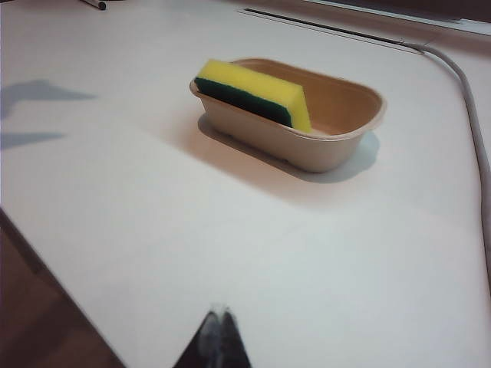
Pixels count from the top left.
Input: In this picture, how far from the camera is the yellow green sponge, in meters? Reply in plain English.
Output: It's about 0.289 metres away.
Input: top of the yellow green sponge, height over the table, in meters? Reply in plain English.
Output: It reaches 0.067 metres.
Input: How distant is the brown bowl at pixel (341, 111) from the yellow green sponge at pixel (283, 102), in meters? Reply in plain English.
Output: It comes to 0.101 metres.
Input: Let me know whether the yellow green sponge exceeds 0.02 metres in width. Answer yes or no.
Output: yes
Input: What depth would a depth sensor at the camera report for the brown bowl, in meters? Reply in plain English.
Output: The depth is 0.364 metres.
